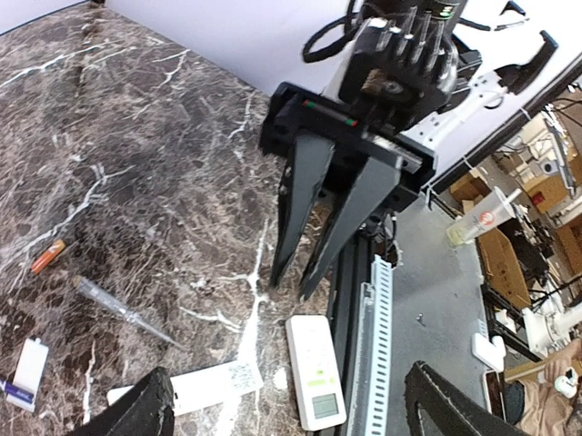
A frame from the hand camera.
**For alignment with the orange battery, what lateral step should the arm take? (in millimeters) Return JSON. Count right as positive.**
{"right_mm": -224}

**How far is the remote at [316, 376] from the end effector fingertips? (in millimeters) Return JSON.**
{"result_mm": 263}

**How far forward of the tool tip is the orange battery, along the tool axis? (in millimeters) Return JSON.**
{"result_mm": 153}

